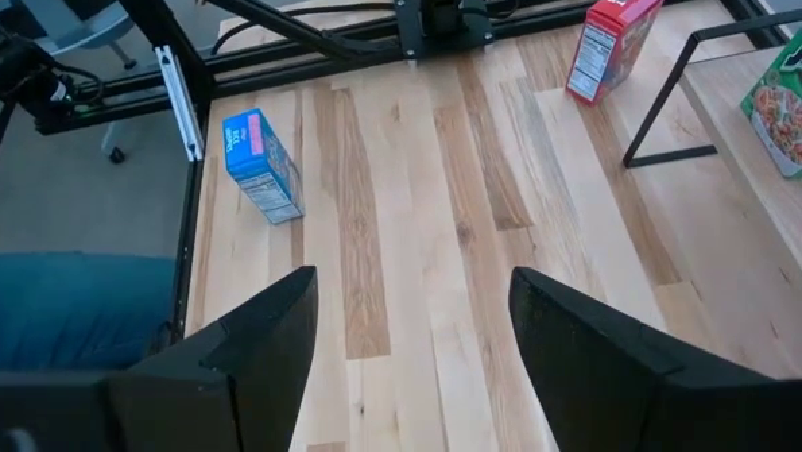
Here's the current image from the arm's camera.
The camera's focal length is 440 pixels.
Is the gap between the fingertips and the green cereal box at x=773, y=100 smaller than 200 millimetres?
no
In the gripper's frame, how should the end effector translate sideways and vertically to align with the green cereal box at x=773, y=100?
269 millimetres right; 23 millimetres up
